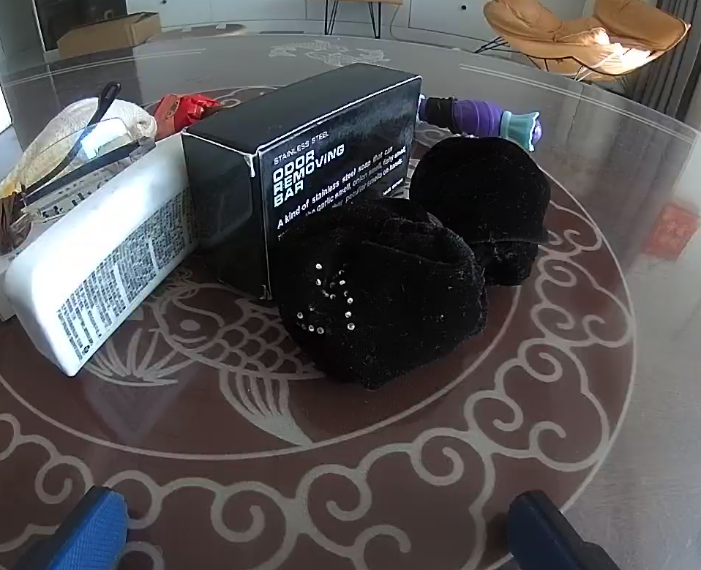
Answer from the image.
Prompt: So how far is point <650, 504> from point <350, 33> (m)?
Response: Estimated: 2.719 m.

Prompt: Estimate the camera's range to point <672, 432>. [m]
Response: The camera is 0.125 m from point <672, 432>.

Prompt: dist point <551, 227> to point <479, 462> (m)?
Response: Estimated: 0.130 m.

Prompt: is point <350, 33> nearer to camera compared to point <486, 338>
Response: no

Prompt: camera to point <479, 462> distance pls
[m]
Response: Depth: 0.115 m.

